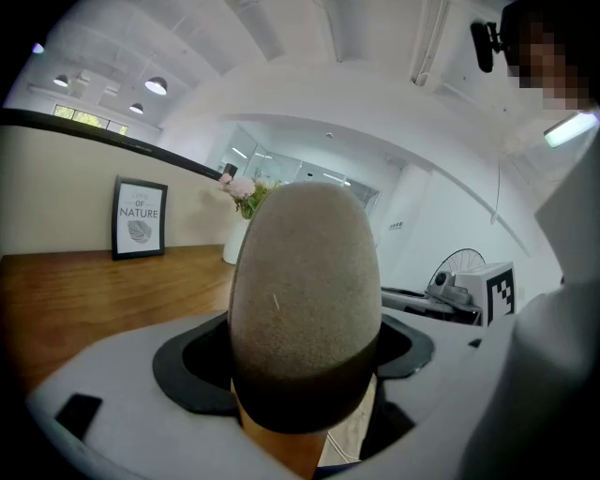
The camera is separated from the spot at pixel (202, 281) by 33 cm.
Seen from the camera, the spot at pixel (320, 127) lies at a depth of 153 cm.
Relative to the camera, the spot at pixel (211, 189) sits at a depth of 46 cm.
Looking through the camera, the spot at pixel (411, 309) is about 10 cm away.
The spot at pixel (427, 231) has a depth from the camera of 113 cm.
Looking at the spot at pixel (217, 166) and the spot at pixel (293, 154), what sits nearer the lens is the spot at pixel (217, 166).
